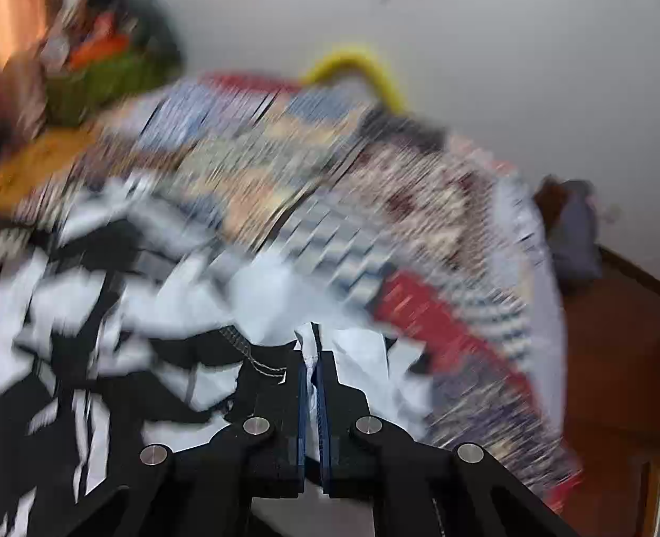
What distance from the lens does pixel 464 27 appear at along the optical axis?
859 mm

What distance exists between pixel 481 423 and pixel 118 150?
641 millimetres

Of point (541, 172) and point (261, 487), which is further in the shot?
point (541, 172)

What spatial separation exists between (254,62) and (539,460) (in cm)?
155.2

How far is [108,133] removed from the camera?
0.507m

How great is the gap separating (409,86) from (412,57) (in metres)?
0.127

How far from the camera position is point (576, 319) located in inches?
36.29

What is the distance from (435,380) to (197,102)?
605 millimetres

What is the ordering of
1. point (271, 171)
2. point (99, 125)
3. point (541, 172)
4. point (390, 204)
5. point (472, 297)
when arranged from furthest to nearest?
point (541, 172), point (99, 125), point (390, 204), point (271, 171), point (472, 297)

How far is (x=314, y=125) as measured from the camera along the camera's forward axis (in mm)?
508

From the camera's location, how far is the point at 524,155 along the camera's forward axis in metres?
1.112

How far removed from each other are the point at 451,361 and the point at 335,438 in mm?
120

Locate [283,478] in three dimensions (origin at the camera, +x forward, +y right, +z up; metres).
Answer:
(0.062, -0.010, -0.047)

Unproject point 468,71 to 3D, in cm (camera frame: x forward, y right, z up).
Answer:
(97.6, 52.9, 73.6)

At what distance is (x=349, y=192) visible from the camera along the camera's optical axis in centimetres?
40.1

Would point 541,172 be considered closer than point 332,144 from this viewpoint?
No

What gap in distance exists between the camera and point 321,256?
23.4cm

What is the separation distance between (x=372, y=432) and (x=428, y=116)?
133.2 centimetres

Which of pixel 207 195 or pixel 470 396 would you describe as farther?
pixel 207 195

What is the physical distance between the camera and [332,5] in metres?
0.952

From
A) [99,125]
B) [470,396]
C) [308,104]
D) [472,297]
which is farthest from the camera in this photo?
[99,125]

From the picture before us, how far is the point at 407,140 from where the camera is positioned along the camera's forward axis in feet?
1.575

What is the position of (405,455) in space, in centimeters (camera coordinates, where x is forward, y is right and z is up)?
(6.7, 1.9, -4.4)
